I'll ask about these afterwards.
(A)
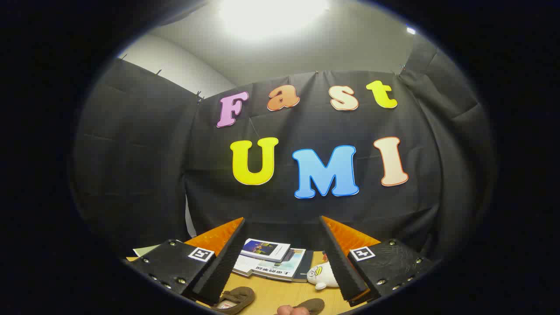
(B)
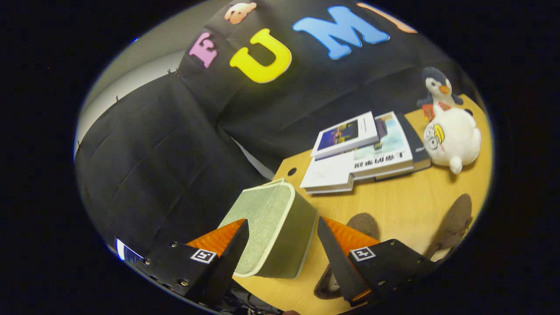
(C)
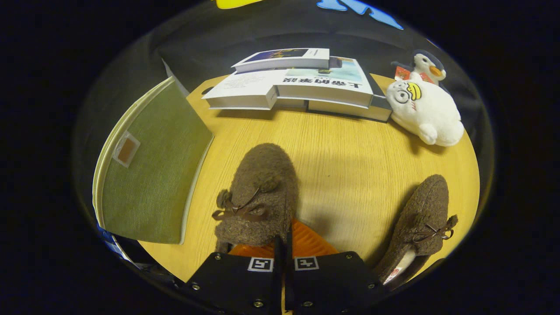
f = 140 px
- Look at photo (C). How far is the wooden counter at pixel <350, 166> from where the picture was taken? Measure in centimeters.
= 19.8
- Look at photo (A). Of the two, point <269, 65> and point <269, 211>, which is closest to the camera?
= point <269, 211>
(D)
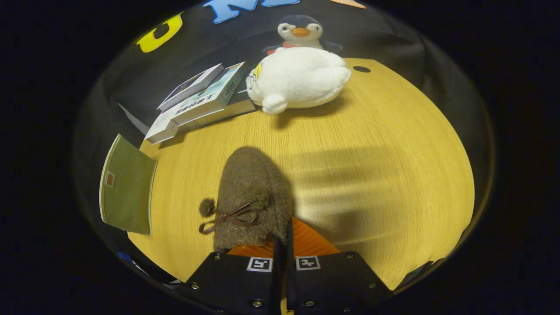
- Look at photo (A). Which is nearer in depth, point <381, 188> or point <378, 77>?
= point <381, 188>
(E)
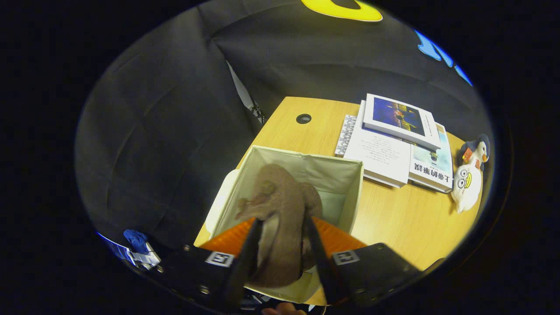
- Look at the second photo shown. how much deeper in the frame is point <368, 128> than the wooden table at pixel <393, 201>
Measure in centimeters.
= 11.3
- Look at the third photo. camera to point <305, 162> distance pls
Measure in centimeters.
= 21.5
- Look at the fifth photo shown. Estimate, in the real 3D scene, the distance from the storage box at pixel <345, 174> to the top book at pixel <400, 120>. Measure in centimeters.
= 25.7
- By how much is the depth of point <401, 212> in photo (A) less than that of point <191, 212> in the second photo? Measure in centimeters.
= 21.6
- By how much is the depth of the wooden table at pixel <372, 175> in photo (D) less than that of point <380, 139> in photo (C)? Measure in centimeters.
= 3.8
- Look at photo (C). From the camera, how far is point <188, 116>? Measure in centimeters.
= 19.2
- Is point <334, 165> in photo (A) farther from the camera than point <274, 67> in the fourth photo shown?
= yes
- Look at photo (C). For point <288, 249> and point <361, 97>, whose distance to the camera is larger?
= point <361, 97>
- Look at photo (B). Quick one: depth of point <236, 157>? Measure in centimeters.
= 108.5
